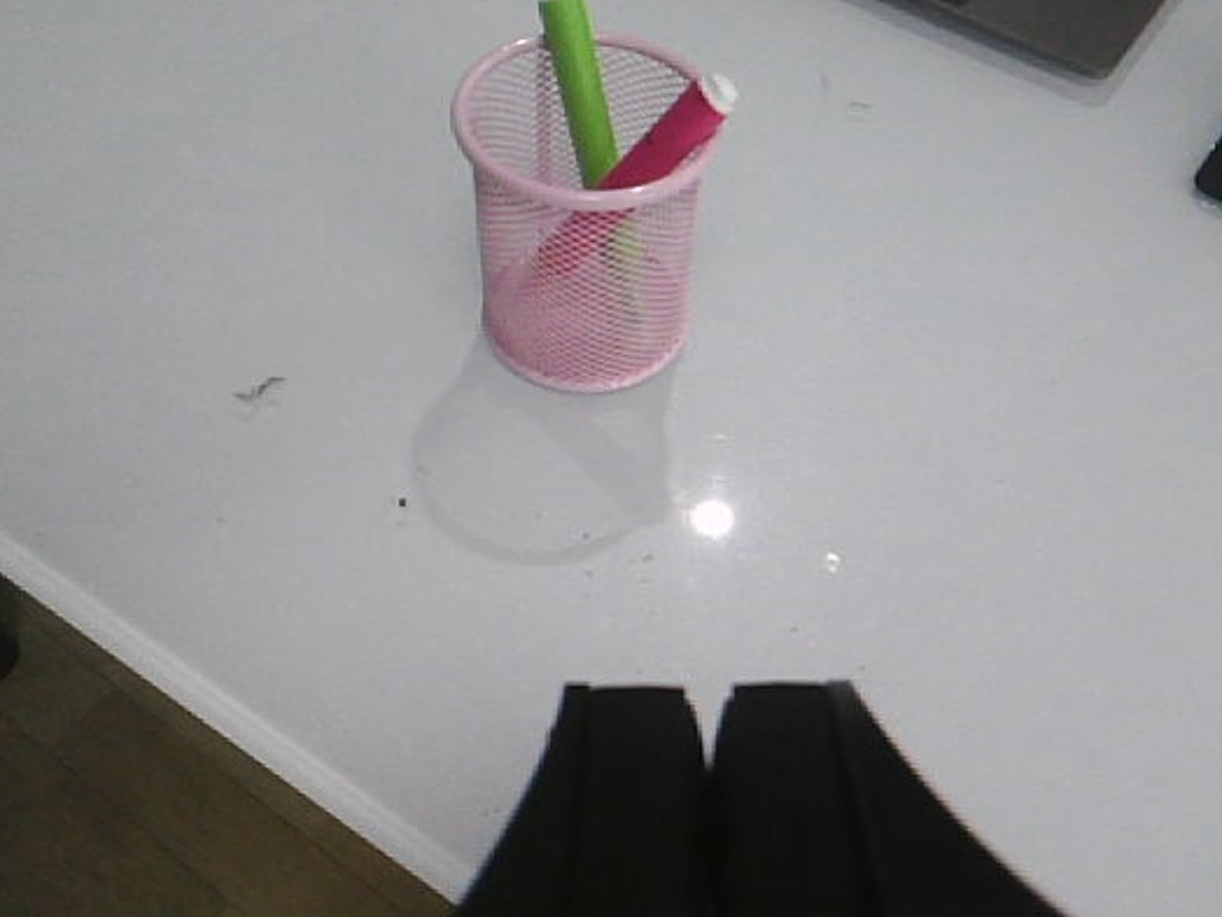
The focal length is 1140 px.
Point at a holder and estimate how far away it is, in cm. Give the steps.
Position in the image: (586, 255)
Endpoints: (476, 191), (694, 233)
Apparent size = sqrt((694 - 476)^2 + (233 - 191)^2) = 222 px
Actual size: about 7.6 cm
Distance from the camera = focal length * actual size / apparent size = 1140 * 7.6 / 222 = 39.0 cm
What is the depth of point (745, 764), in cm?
10.3
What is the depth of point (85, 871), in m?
1.08
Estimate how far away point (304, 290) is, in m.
0.46
